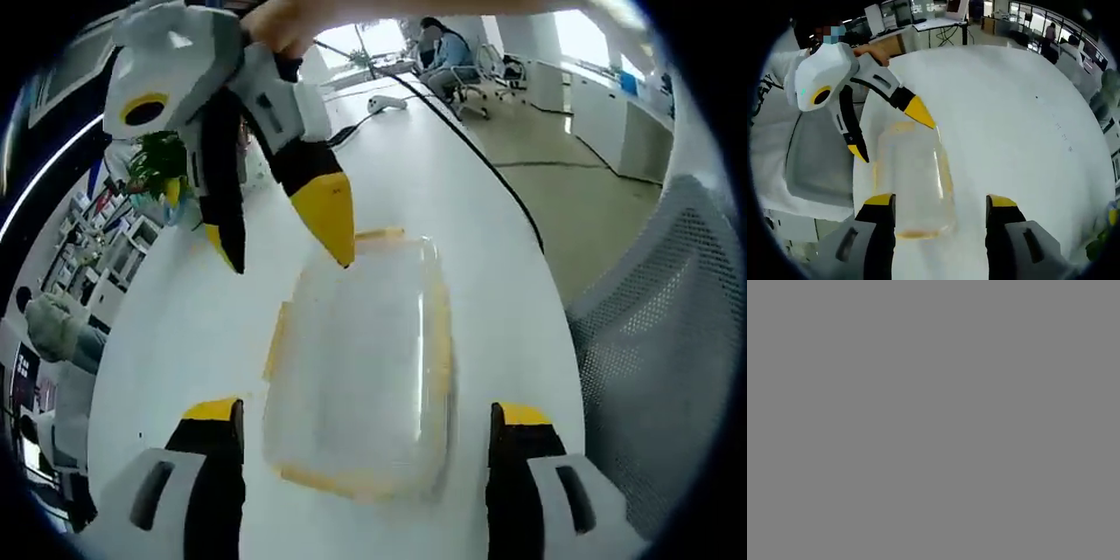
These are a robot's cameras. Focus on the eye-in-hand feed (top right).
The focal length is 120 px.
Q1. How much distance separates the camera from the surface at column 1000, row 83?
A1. approx. 34.7 cm

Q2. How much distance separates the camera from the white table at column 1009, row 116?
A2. approx. 27.9 cm

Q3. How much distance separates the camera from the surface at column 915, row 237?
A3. approx. 17.7 cm

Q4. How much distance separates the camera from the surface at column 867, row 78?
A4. approx. 11.1 cm

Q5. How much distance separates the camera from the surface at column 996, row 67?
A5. approx. 40.1 cm

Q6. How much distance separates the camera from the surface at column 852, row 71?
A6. approx. 9.1 cm

